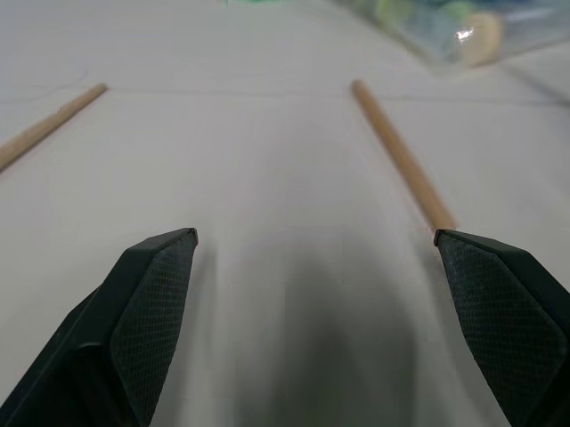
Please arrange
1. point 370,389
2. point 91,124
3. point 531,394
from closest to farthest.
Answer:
point 531,394, point 370,389, point 91,124

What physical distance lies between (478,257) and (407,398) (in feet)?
0.127

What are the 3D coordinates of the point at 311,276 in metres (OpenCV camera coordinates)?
(0.008, 0.019, 0.110)

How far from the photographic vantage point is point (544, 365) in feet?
0.197

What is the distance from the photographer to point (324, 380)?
89 millimetres

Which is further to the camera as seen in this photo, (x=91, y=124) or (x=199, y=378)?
(x=91, y=124)

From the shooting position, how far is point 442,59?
25.5 centimetres

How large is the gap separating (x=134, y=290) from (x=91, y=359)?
0.013 metres

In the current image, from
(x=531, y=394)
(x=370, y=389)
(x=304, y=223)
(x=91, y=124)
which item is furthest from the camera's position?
(x=91, y=124)

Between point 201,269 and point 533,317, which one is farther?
point 201,269

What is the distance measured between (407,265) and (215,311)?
62mm

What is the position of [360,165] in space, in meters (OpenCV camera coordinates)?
(0.034, -0.022, 0.155)

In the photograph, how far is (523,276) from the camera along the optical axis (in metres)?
0.068

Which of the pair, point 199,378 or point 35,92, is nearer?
point 199,378

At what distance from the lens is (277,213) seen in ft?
0.429

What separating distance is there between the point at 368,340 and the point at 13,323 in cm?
9.6

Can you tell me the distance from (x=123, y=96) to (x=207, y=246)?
0.128 m

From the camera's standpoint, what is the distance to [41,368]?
5.4cm

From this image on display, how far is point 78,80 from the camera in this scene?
21.1 centimetres

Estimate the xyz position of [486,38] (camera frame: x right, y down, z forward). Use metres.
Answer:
(0.144, -0.127, 0.247)

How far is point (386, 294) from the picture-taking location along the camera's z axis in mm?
106

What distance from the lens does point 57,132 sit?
166 millimetres

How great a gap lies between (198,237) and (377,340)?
66 millimetres
